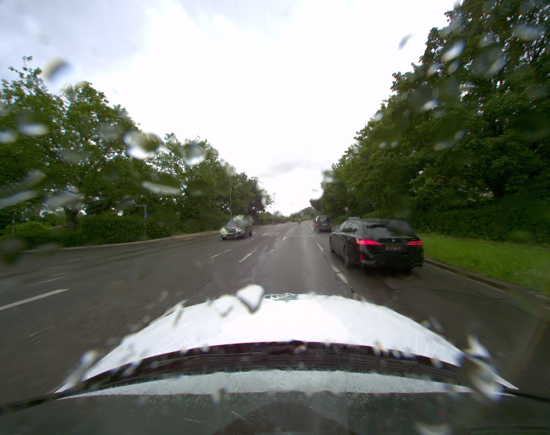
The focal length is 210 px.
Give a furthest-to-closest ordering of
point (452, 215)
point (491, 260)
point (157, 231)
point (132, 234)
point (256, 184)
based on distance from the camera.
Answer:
point (256, 184) → point (157, 231) → point (132, 234) → point (452, 215) → point (491, 260)

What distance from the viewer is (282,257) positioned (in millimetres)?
8294

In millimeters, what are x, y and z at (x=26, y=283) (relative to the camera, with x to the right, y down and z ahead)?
(-6905, 1816, 5622)

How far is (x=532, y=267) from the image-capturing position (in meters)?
4.52

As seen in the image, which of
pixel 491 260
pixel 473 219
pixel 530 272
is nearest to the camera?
pixel 530 272

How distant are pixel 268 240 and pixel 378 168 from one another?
910 cm

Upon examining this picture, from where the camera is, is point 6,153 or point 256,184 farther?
point 256,184

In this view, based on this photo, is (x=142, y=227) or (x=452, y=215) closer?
(x=452, y=215)

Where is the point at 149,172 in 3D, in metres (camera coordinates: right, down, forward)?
(-14.18, -4.75, 22.59)

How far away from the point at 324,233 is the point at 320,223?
8.90 feet

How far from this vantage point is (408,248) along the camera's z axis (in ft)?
16.1

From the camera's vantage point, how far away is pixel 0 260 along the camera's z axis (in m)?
10.9

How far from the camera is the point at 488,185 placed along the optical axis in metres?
12.3

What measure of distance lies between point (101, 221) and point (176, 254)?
13836 mm

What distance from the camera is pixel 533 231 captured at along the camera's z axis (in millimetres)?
8268

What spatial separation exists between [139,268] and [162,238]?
1517cm

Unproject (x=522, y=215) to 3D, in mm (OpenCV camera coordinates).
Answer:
(10170, -49, 8592)

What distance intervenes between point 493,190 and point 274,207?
59.2 m

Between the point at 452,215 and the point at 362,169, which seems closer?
the point at 452,215

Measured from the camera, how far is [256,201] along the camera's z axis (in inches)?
1933

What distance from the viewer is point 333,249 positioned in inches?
345

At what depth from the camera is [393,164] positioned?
541 inches

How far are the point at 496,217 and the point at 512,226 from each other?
27.5 inches
